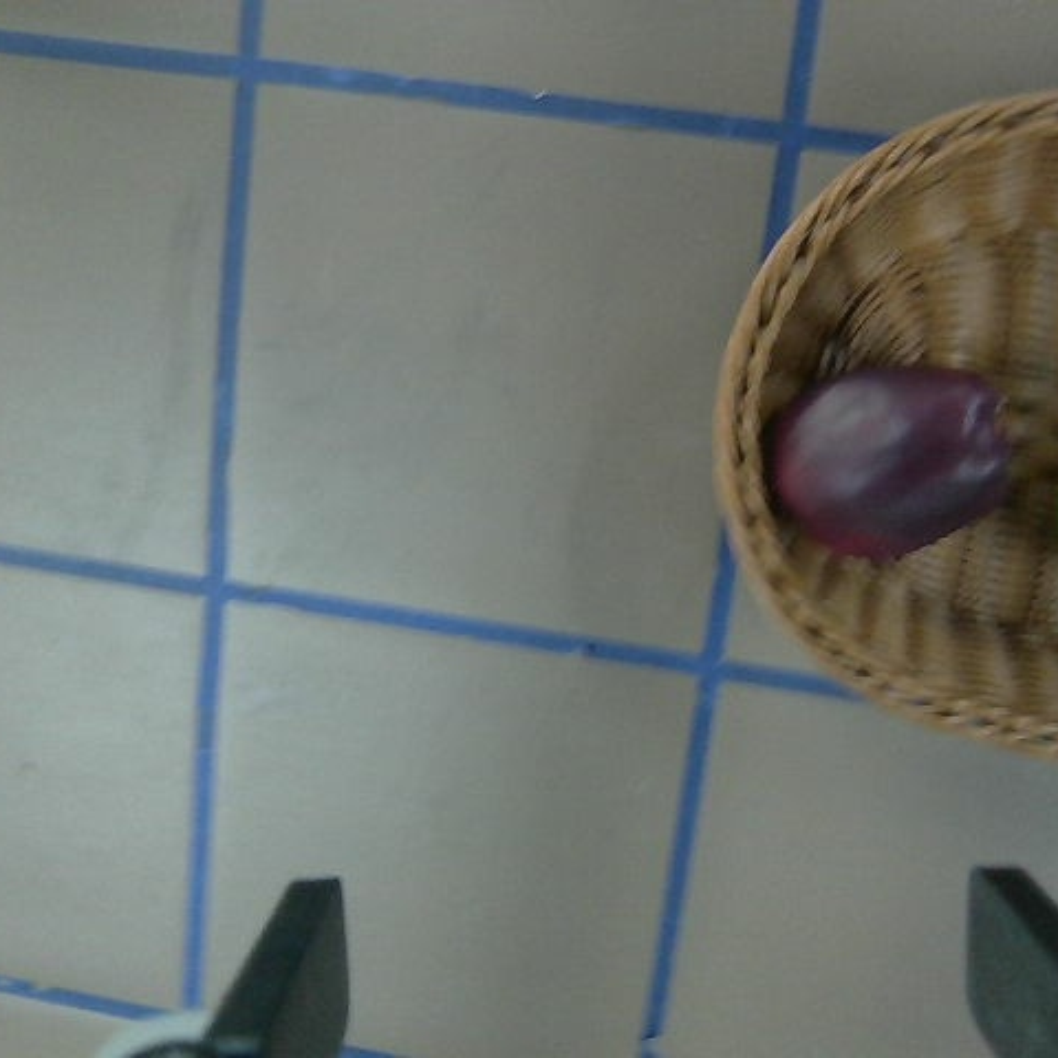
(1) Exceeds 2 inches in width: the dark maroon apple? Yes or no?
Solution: Yes
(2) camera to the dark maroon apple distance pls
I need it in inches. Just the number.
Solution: 15.0
